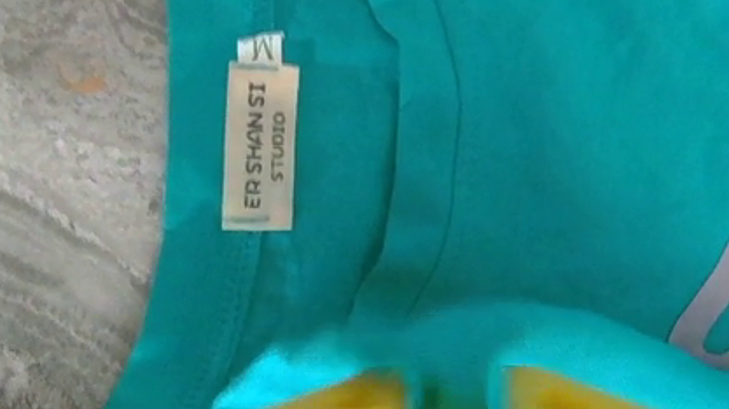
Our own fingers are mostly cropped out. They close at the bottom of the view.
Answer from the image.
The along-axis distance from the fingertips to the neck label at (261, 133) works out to 8cm.
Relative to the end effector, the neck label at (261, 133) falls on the left.
